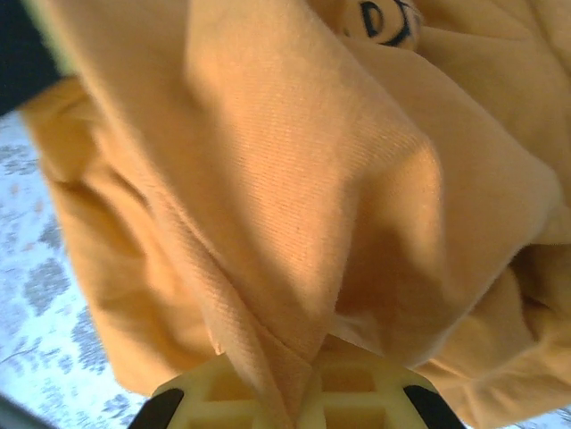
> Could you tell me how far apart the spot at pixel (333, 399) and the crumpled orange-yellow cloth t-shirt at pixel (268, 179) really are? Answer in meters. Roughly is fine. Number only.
0.04
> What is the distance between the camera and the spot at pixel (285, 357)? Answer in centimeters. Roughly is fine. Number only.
7
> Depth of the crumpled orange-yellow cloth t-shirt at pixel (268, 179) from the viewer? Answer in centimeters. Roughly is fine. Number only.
7
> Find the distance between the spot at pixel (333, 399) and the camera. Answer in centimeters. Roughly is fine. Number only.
6
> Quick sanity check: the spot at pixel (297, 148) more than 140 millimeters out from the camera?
no
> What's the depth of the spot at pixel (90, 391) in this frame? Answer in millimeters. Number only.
296
